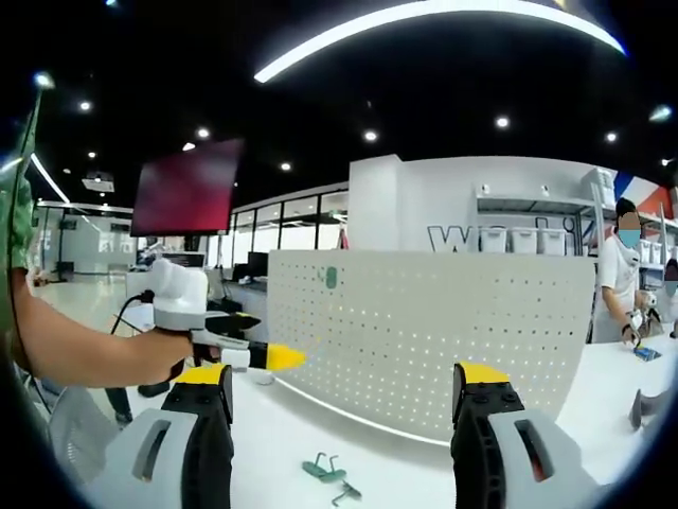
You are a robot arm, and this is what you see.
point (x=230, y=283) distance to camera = 2.709 metres.
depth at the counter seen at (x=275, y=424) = 0.366 metres.
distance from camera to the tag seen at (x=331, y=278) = 0.458 metres.
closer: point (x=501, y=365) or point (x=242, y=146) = Point (x=501, y=365).
